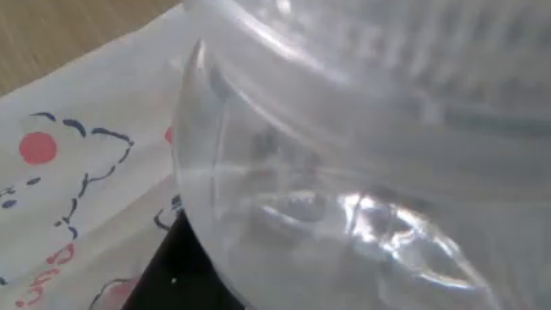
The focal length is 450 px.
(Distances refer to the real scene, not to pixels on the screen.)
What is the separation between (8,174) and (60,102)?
29 mm

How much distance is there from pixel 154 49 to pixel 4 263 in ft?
0.321

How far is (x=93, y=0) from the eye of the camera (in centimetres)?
33.5

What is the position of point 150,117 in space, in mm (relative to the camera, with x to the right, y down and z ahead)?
(-52, -16, 195)

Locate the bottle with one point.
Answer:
(434, 120)

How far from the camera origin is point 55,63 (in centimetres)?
31.1

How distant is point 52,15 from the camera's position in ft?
1.081

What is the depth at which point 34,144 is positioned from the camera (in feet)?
0.530

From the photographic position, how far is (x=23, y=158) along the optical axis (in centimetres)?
16.1

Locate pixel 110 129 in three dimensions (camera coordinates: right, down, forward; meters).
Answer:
(-0.065, -0.010, 0.185)

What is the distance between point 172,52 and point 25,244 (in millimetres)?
94

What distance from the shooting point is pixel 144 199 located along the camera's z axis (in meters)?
0.221

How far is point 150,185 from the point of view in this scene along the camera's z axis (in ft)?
0.717

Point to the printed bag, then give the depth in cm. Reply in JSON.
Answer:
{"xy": [38, 229], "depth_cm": 18.1}

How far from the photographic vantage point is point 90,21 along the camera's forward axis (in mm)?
327

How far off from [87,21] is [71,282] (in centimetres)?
19.3
